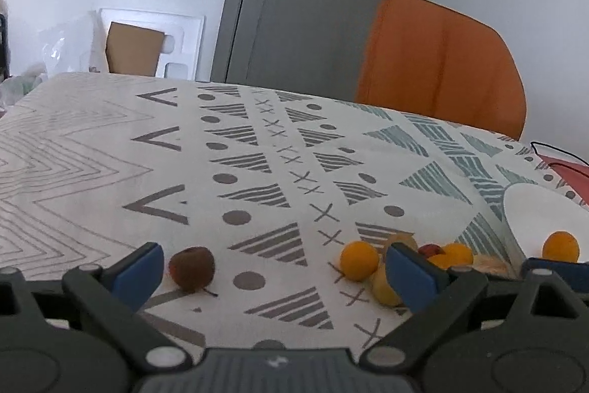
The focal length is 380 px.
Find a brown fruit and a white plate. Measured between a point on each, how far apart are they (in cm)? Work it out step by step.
Brown fruit: pixel (192, 268), depth ≈ 18.4 cm
White plate: pixel (536, 211), depth ≈ 31.0 cm
Offset across the image ≈ 30.4 cm
Depth offset = 31.0 - 18.4 = 12.6 cm
Distance = sqrt(offset across the image^2 + depth offset^2) = sqrt(30.4^2 + 12.6^2) = 32.9 cm
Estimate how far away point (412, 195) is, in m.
0.316
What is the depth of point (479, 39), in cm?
75.5
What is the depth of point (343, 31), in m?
1.621
